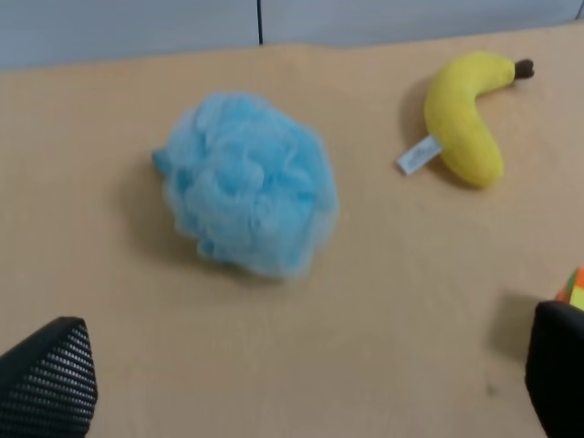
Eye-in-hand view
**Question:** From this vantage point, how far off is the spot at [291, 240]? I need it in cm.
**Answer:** ~40.5 centimetres

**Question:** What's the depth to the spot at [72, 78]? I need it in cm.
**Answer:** ~59.1 centimetres

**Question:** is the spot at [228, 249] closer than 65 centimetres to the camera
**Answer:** yes

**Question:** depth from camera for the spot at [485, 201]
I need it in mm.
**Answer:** ~498 millimetres

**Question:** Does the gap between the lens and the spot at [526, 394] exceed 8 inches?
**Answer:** yes

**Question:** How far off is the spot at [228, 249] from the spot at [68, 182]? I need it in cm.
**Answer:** ~18.5 centimetres

